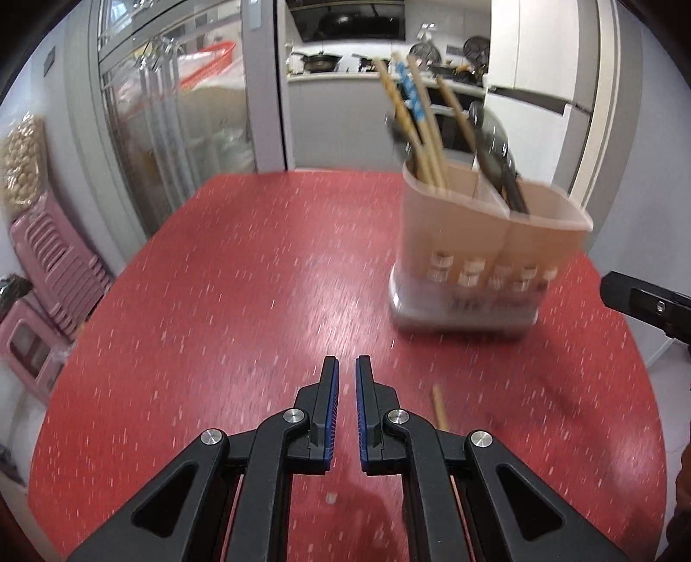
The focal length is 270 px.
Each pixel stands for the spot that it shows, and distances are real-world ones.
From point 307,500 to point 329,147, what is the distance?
2.080 m

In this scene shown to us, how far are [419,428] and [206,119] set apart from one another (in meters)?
0.791

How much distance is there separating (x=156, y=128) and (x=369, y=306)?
74.9 cm

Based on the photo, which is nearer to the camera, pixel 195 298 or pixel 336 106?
pixel 195 298

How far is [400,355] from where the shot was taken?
0.222m

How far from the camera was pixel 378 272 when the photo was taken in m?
0.293

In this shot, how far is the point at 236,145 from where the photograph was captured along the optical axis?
0.654 m

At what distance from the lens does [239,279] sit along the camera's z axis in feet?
0.944

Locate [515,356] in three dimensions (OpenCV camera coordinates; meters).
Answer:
(0.159, 0.057, 0.214)

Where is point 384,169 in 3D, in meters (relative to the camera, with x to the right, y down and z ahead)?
(0.265, -0.943, 1.824)

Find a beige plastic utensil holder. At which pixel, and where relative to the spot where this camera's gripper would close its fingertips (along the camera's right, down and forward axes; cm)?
[484, 242], offset (9.0, -7.0, 2.7)

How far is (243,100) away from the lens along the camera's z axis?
22.48 inches

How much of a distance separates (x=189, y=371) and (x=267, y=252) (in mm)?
174

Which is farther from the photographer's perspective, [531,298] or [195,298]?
[195,298]

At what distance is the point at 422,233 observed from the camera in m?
0.168

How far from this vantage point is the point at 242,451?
6.6 centimetres

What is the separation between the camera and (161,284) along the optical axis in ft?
0.933

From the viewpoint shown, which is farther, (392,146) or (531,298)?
(392,146)
